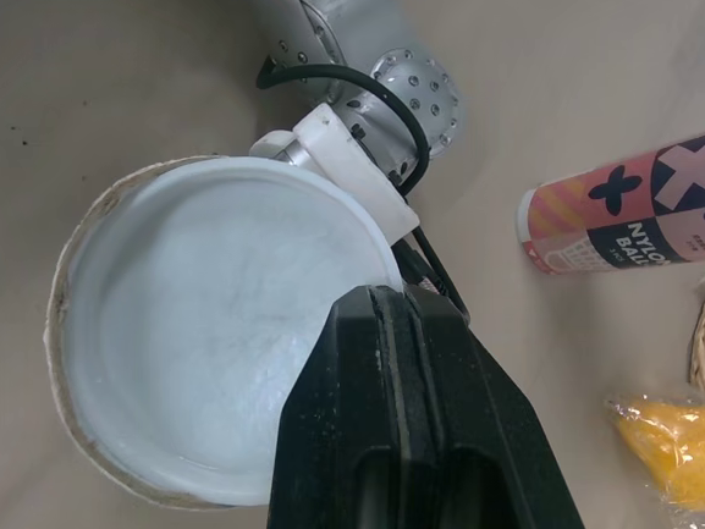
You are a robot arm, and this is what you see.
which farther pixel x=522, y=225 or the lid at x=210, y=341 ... pixel x=522, y=225
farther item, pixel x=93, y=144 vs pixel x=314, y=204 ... pixel x=93, y=144
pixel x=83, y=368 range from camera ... 3.7 inches
